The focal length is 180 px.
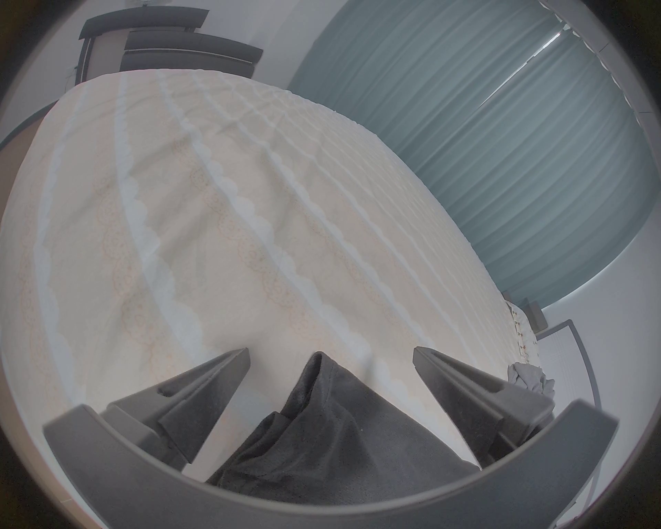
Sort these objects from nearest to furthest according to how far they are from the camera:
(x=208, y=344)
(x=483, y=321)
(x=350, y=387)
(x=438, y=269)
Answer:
(x=208, y=344)
(x=350, y=387)
(x=438, y=269)
(x=483, y=321)

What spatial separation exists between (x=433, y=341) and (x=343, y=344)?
13.8 centimetres

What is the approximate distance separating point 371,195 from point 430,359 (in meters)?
0.281

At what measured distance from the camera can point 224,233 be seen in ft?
0.372

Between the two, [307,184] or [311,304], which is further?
[307,184]

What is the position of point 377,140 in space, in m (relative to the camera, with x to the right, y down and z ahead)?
(0.277, -0.710, 0.876)

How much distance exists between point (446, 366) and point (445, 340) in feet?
0.607

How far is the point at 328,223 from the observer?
0.185 m

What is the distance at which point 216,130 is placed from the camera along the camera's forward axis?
161 mm

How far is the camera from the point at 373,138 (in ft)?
2.643

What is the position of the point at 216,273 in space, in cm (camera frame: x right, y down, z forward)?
(-6.9, 0.5, 9.8)

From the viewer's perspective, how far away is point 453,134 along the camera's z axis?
937 millimetres

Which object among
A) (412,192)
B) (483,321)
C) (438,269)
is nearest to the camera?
(438,269)

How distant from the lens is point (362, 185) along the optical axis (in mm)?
299

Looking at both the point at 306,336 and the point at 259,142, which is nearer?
the point at 306,336

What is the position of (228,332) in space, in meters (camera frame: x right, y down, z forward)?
(-0.055, 0.037, 0.086)

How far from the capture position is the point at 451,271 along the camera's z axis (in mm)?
364

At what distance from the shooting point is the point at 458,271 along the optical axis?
0.412 metres

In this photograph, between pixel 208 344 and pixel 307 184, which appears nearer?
pixel 208 344

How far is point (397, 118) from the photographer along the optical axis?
3.565 feet

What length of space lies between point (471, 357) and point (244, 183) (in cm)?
40.6

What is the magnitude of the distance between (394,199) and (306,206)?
0.268 meters

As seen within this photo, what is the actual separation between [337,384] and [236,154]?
0.741ft
